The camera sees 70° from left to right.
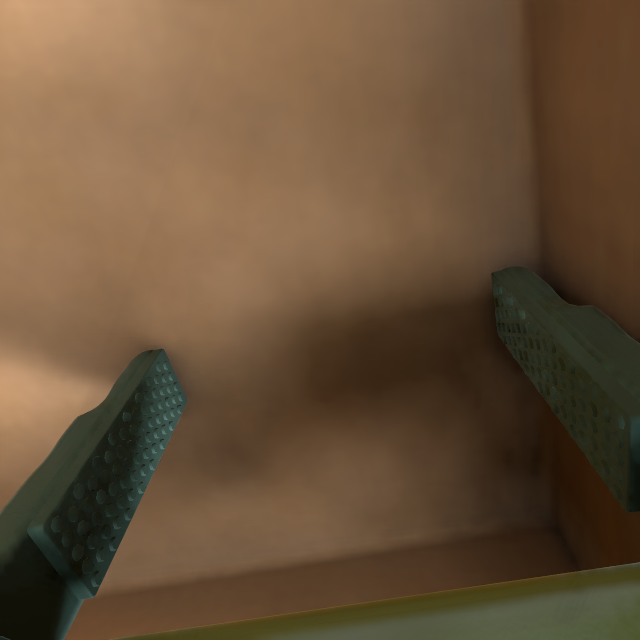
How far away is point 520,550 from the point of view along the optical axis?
0.170m

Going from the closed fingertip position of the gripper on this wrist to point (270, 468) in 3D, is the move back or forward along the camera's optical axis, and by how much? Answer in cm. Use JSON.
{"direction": "forward", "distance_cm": 2.5}

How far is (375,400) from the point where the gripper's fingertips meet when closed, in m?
0.028

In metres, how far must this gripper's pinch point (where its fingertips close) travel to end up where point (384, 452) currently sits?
0.051

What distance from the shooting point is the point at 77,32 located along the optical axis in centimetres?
11.1

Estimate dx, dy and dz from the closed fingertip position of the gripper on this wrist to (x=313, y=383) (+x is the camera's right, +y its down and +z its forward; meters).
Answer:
(-0.005, 0.015, 0.008)

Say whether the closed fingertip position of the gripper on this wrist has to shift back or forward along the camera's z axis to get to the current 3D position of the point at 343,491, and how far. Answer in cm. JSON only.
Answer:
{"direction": "forward", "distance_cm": 2.9}

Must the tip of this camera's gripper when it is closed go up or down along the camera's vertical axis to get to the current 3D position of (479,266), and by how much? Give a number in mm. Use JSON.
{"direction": "up", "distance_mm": 23}

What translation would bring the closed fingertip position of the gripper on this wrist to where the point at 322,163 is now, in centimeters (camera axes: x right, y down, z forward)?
(-0.2, -4.9, -2.3)

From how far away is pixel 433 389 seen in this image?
0.154 metres

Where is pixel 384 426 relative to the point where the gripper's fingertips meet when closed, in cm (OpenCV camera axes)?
(2.0, 3.1, 1.5)

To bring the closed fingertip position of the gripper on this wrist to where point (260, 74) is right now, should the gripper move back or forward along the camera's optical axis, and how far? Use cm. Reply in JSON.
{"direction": "back", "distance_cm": 3.2}

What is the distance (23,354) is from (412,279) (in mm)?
129

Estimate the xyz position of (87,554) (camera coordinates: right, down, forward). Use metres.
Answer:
(-0.049, 0.049, 0.095)

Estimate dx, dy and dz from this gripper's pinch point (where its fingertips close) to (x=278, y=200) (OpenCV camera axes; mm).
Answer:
(-14, -40, -19)

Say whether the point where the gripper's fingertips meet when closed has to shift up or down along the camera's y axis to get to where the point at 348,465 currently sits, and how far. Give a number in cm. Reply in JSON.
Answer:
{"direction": "down", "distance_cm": 4.7}

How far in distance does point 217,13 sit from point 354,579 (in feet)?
0.626

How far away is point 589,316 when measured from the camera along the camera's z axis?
9.9 cm

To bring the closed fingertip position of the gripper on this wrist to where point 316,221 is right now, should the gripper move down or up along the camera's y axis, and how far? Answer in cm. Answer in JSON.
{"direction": "up", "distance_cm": 3.5}

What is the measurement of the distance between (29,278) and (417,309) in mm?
120
